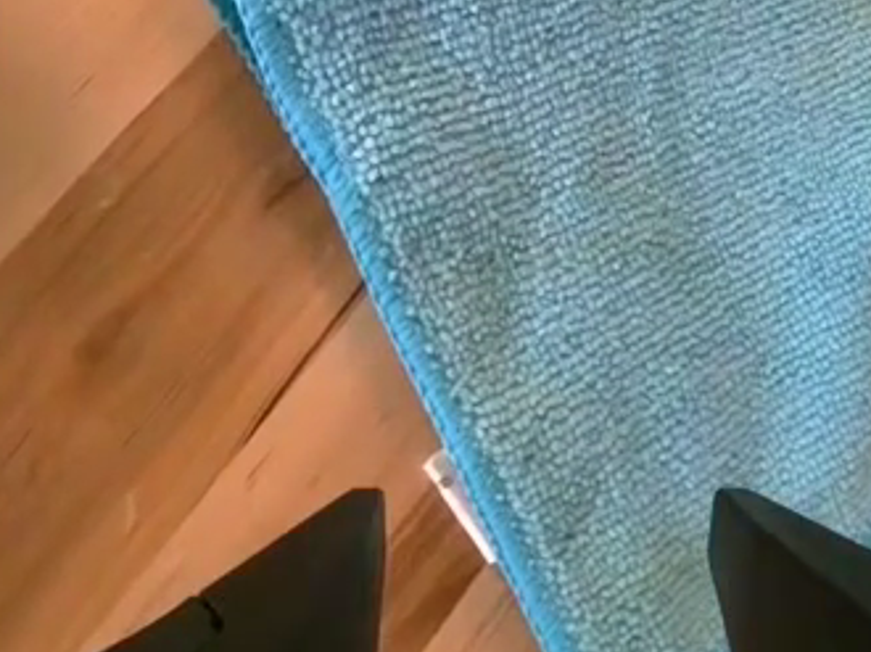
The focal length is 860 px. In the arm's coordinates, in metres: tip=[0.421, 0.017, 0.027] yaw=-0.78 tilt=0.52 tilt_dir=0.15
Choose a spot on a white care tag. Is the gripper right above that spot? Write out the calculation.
White care tag: pixel (439, 468)
Going straight down, the gripper lands at: (489, 513)
Gap right in the image ≈ -0.006 m
Gap up in the image ≈ 0.006 m
Image right, in the arm's axes = (cos(yaw), sin(yaw)) = (cos(-0.78), sin(-0.78)) = (0.711, -0.703)
Image up, in the arm's axes = (-sin(yaw), cos(yaw)) = (0.703, 0.711)
Move = gap right · image right + gap up · image up = -0.006 · (0.711, -0.703) + 0.006 · (0.703, 0.711) = (0.000, 0.008) m
New position = tip + move = (0.421, 0.017) + (0.000, 0.008) = (0.421, 0.025) m
Length of the move = √(0.000² + 0.008²) = 0.008 m
Lined up (within 0.02 m)? 0.008 < 0.02, so yes
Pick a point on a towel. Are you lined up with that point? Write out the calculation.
Towel: pixel (822, 180)
Going straight down, the gripper lands at: (489, 513)
Gap right in the image ≈ 0.068 m
Gap up in the image ≈ 0.060 m
Image right, in the arm's axes = (cos(yaw), sin(yaw)) = (cos(-0.78), sin(-0.78)) = (0.711, -0.703)
Image up, in the arm's axes = (-sin(yaw), cos(yaw)) = (0.703, 0.711)
Move = gap right · image right + gap up · image up = 0.068 · (0.711, -0.703) + 0.060 · (0.703, 0.711) = (0.091, -0.005) m
New position = tip + move = (0.421, 0.017) + (0.091, -0.005) = (0.512, 0.012) m
Length of the move = √(0.091² + (-0.005)²) = 0.091 m
Lined up (within 0.02 m)? 0.091 ≥ 0.02, so no
